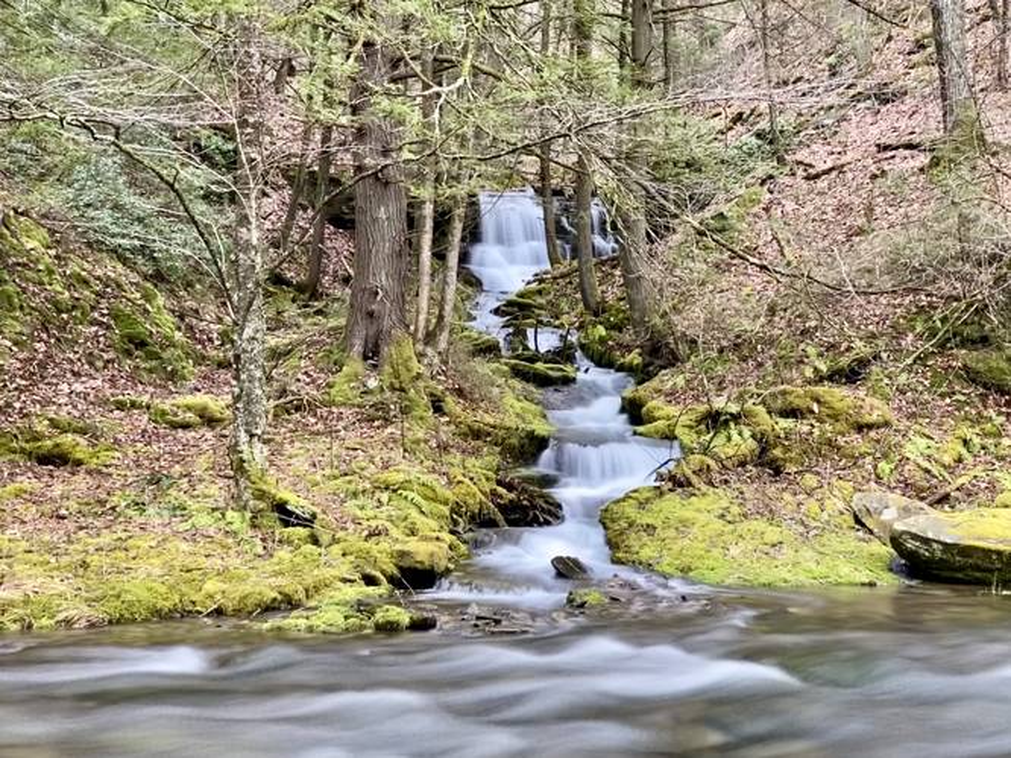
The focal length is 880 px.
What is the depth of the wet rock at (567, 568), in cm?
777.0
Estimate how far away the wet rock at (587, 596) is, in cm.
678.1
